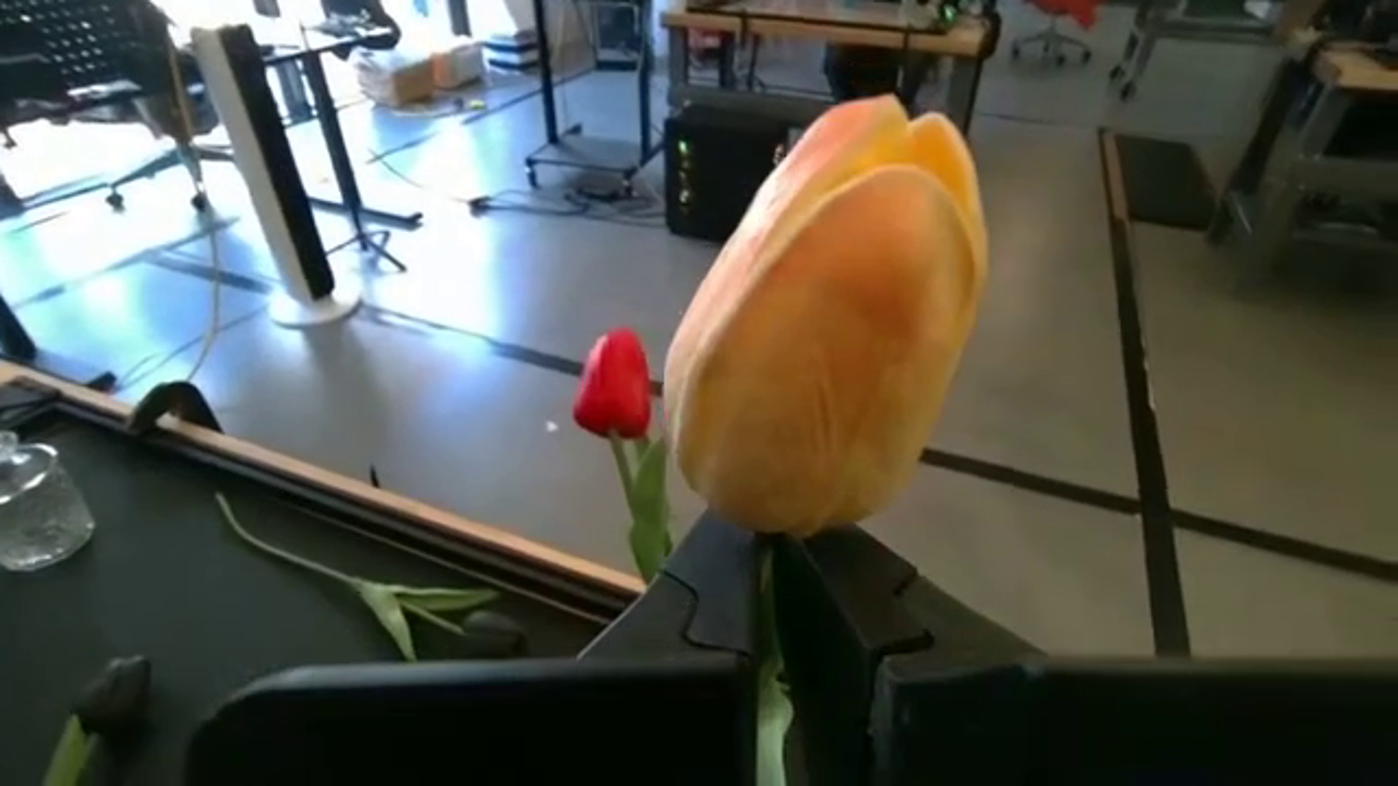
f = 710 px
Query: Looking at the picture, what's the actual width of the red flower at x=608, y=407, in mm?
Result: 27 mm
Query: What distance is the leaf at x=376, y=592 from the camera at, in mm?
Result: 523 mm
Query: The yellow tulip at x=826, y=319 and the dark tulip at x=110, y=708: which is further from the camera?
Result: the dark tulip
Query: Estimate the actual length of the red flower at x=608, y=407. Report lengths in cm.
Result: 4.3 cm
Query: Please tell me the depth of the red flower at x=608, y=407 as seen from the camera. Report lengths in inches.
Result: 11.2 in
